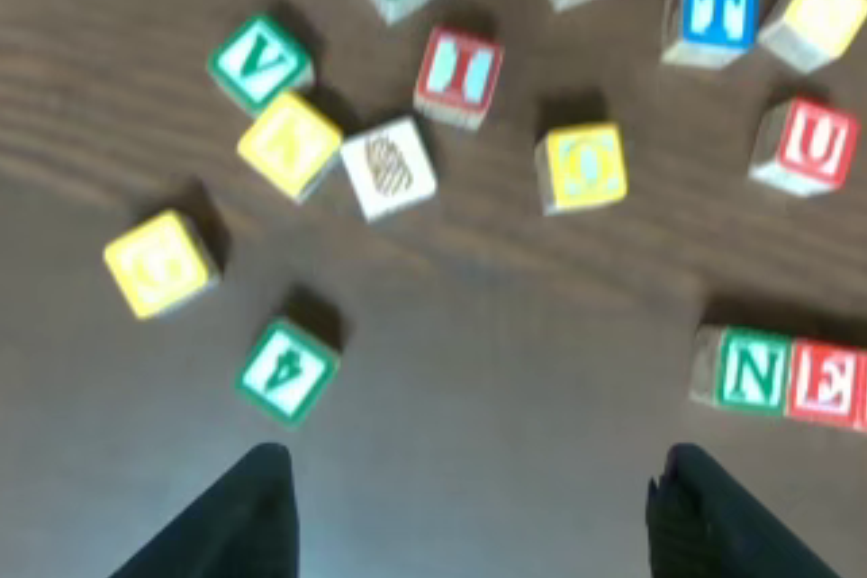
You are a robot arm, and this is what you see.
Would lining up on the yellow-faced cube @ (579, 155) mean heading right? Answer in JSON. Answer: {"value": true}
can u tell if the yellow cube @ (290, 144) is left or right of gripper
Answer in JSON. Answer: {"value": "left"}
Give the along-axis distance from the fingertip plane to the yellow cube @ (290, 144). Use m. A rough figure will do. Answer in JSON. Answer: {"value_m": 0.24}
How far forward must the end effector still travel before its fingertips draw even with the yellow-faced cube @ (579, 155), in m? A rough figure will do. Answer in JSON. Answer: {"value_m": 0.25}
